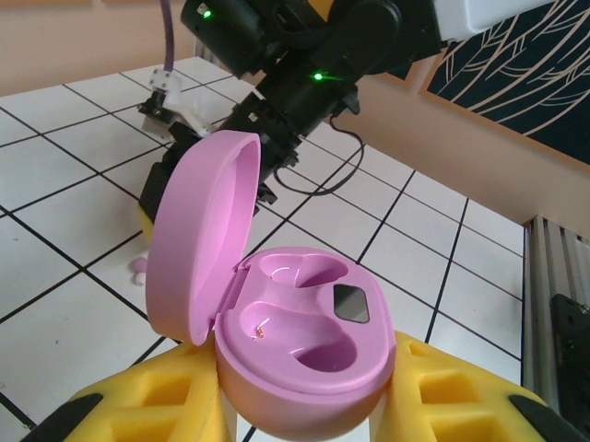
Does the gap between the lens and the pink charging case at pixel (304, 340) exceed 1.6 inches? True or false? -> True
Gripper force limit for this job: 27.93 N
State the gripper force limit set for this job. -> 27.93 N
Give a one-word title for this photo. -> Robotics
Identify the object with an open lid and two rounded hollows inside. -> It is a pink earbud charging case.
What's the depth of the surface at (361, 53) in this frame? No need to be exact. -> About 9 inches.
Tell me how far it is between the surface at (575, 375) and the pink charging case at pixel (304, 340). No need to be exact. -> Around 17 inches.
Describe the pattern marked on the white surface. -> Grid of black lines
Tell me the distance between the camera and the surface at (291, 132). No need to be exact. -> Roughly 11 inches.
